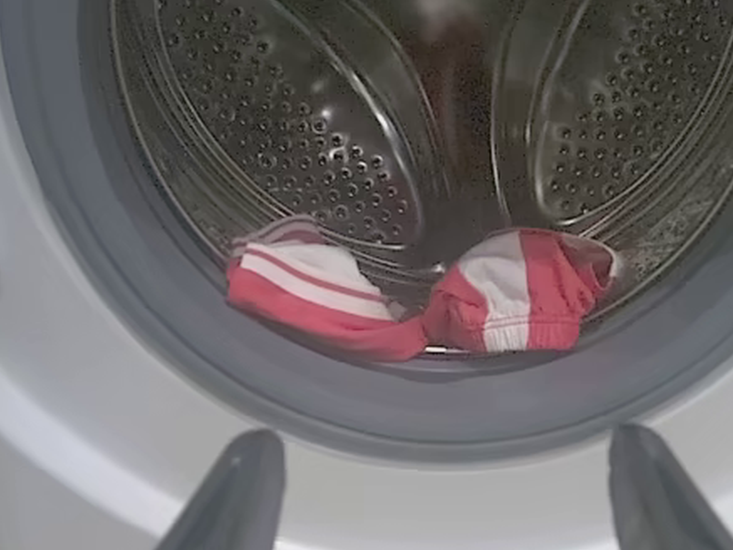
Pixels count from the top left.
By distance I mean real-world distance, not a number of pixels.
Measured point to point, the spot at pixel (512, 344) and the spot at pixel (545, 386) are 4.2 centimetres apart.
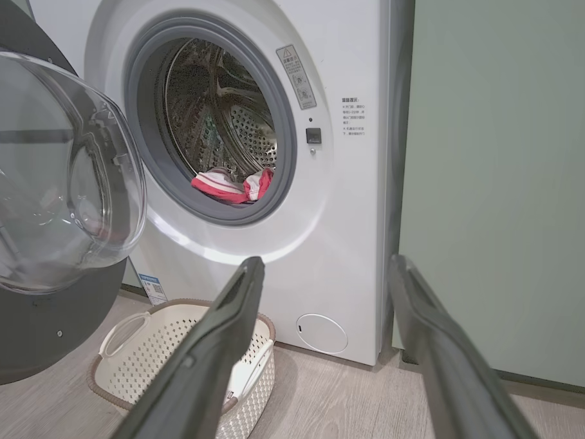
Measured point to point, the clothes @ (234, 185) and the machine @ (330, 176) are 28.1 centimetres apart.
